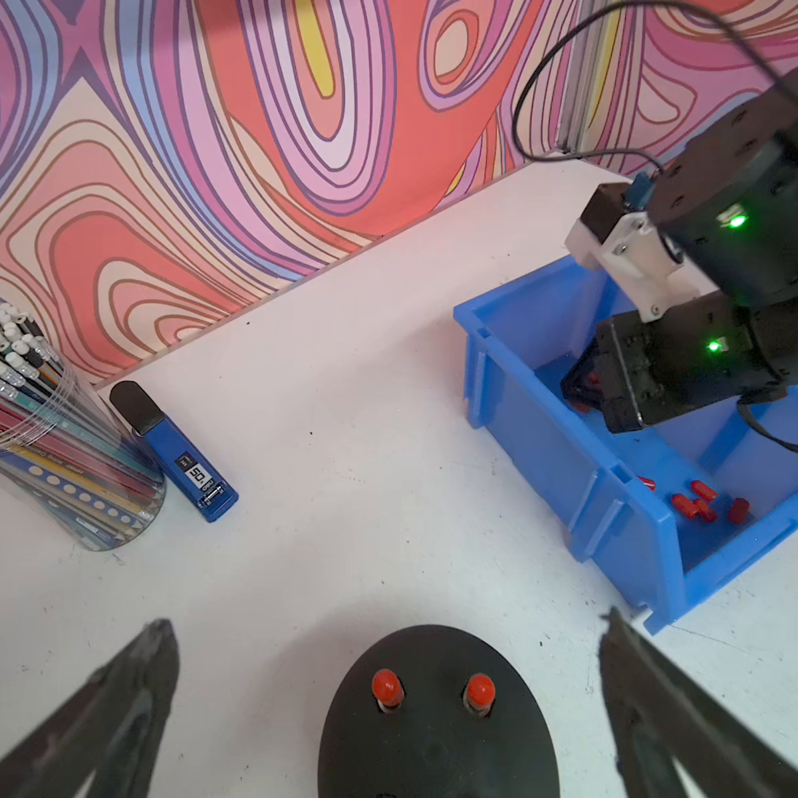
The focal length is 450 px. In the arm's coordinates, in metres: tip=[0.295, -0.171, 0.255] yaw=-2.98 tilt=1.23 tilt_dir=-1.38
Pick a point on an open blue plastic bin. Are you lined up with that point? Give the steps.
Open blue plastic bin: at (537, 427)
Spot straight below the gripper: (407, 745)
Gap right in the image ≈ 0.102 m
Gap up in the image ≈ 0.181 m
Image right, in the arm's axes = (cos(yaw), sin(yaw)) = (cos(-2.98), sin(-2.98)) = (-0.987, -0.161)
Image up, in the arm's axes = (-sin(yaw), cos(yaw)) = (0.161, -0.987)
Move = gap right × image right + gap up × image up = 0.102 × (-0.987, -0.161) + 0.181 × (0.161, -0.987) = (-0.072, -0.195) m
Goal = tip + move = (0.295, -0.171) + (-0.072, -0.195) = (0.223, -0.366) m
Length of the move = √((-0.072)² + (-0.195)²) = 0.208 m
Lined up (within 0.02 m)? 0.208 ≥ 0.02, so no
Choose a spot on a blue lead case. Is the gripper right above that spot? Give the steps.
Blue lead case: at (176, 455)
Spot straight below the gripper: (407, 745)
Gap right in the image ≈ -0.195 m
Gap up in the image ≈ 0.200 m
Image right, in the arm's axes = (cos(yaw), sin(yaw)) = (cos(-2.98), sin(-2.98)) = (-0.987, -0.161)
Image up, in the arm's axes = (-sin(yaw), cos(yaw)) = (0.161, -0.987)
Move = gap right × image right + gap up × image up = -0.195 × (-0.987, -0.161) + 0.200 × (0.161, -0.987) = (0.225, -0.166) m
Goal = tip + move = (0.295, -0.171) + (0.225, -0.166) = (0.520, -0.337) m
Length of the move = √(0.225² + (-0.166)²) = 0.280 m
Lined up (within 0.02 m)? 0.280 ≥ 0.02, so no
